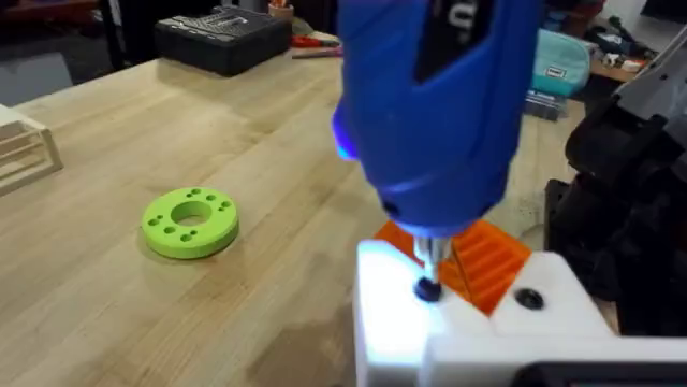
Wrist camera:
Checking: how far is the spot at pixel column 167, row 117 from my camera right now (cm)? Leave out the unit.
56.3
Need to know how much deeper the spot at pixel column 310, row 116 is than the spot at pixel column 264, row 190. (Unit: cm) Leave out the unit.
16.5
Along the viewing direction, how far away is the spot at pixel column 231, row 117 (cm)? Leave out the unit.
58.6
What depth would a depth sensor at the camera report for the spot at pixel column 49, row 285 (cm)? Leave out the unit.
32.2
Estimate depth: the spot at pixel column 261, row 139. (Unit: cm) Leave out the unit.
55.0
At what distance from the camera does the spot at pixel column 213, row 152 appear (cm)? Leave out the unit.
50.7
